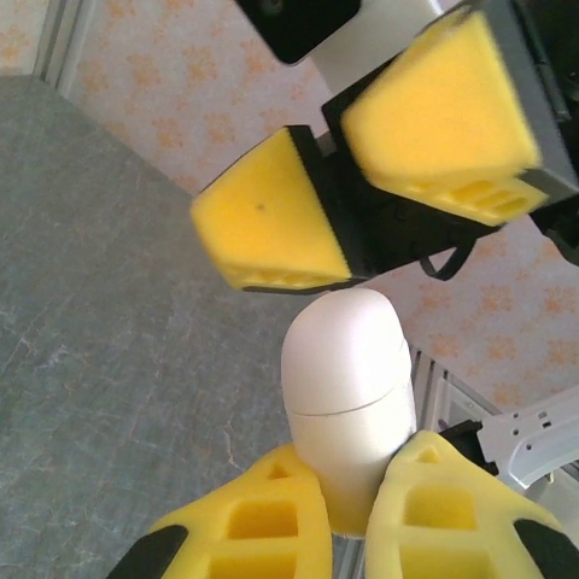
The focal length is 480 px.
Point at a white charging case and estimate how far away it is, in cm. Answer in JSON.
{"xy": [346, 362], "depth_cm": 7.8}
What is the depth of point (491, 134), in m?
0.093
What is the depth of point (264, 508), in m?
0.070
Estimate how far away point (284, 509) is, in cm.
7.0
